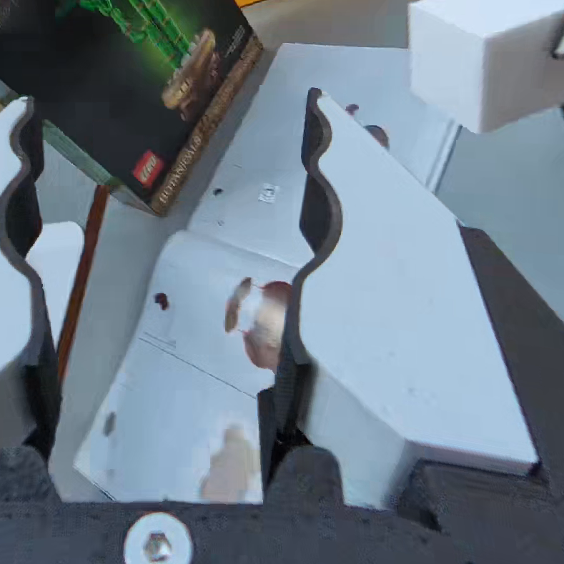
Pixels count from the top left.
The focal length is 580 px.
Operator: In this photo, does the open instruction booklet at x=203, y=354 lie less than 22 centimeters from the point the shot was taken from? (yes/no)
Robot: no
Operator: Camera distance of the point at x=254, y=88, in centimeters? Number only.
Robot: 50.1
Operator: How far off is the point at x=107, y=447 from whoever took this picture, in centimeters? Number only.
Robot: 42.9
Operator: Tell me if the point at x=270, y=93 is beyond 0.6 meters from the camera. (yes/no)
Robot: no
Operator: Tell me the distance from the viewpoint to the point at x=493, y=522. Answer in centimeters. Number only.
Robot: 6.7
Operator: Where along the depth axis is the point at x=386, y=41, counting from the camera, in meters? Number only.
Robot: 0.460
